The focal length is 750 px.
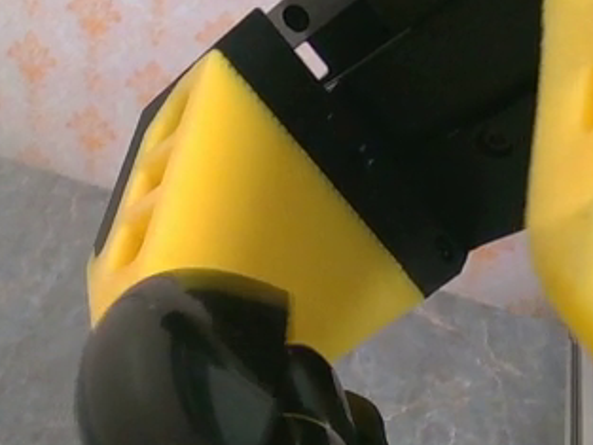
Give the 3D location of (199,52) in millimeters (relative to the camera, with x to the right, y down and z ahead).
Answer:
(-93, -163, 732)

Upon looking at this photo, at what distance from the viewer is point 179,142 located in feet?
0.38

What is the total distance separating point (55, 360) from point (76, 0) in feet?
1.31

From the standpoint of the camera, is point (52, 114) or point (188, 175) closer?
point (188, 175)

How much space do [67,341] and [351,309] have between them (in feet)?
1.48

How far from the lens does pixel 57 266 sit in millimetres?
619

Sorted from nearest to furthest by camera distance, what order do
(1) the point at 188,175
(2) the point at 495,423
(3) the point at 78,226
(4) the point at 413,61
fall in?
(1) the point at 188,175
(4) the point at 413,61
(2) the point at 495,423
(3) the point at 78,226

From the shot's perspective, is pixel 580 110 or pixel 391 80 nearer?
pixel 580 110

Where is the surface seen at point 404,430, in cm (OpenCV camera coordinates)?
(7.5, 14.4, 50.6)

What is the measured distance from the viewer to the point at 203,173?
4.41 inches

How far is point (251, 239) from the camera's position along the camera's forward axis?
0.11m

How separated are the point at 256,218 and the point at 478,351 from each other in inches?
20.66

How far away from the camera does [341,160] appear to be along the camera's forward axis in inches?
5.27

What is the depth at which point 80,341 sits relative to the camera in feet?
1.75

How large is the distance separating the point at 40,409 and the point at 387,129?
39.4cm

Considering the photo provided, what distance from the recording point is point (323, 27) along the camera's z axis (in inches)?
5.82

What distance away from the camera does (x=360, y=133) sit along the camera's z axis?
14.0 centimetres

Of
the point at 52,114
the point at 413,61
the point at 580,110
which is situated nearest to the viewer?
the point at 580,110

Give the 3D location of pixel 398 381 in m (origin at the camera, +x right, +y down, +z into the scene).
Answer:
(0.077, 0.120, 0.552)

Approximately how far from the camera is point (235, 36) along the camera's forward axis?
12.6cm

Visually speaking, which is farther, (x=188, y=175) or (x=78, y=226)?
(x=78, y=226)
